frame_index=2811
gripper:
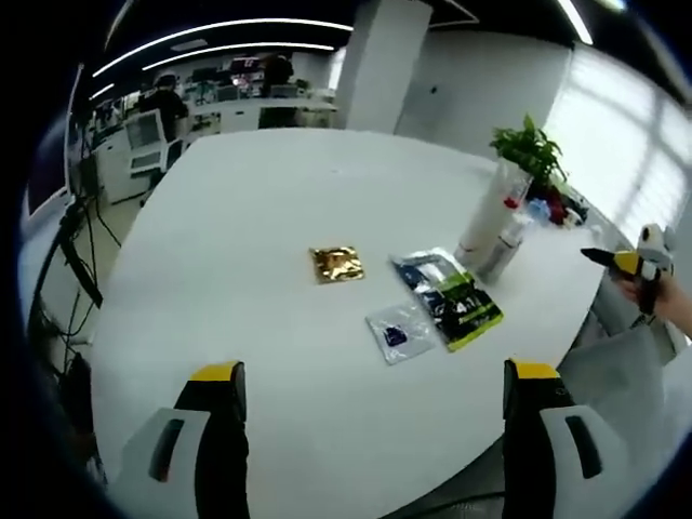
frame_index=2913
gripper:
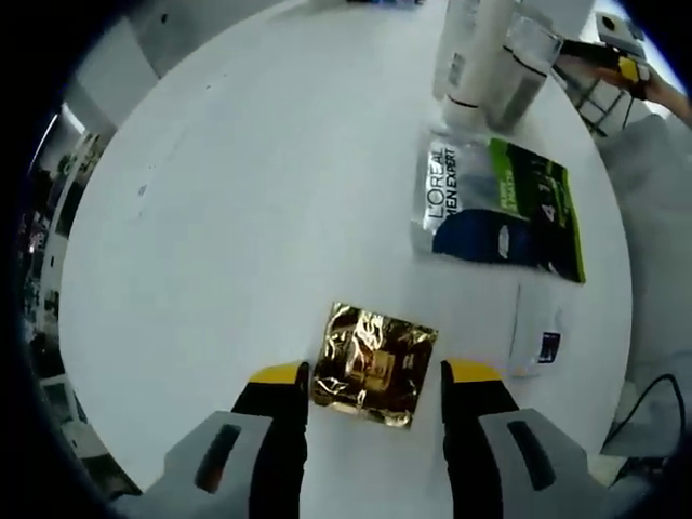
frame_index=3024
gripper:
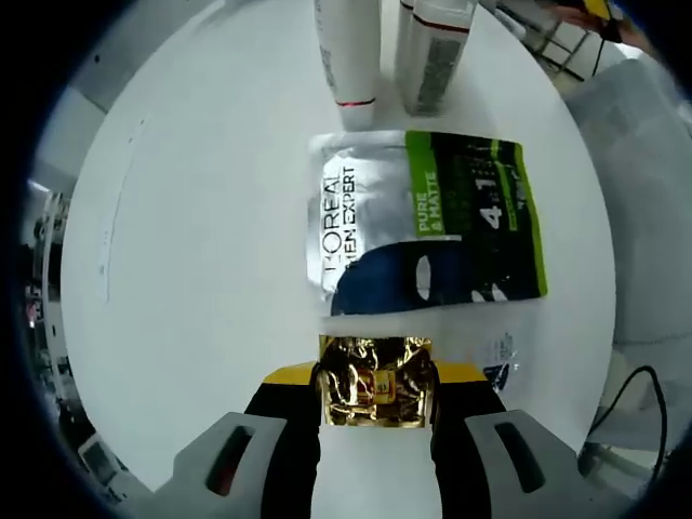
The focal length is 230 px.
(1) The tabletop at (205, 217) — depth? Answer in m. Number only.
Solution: 0.137
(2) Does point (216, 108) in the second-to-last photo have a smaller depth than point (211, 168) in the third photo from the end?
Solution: Yep.
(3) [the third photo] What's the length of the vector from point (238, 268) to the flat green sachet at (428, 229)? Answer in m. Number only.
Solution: 0.122
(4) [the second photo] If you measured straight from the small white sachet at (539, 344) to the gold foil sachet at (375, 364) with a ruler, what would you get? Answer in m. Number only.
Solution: 0.115
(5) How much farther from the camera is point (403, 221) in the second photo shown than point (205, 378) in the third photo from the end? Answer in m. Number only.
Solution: 0.070
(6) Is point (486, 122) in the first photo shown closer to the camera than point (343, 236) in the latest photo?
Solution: Nope.
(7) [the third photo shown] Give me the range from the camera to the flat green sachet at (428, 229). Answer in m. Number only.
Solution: 0.128
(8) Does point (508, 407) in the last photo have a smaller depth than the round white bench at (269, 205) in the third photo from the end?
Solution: Yep.
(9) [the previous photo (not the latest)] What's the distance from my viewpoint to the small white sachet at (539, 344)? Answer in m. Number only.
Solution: 0.120
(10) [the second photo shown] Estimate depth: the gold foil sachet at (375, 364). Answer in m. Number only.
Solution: 0.122
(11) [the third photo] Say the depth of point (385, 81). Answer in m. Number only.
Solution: 0.147
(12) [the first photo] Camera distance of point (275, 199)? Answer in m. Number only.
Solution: 0.388
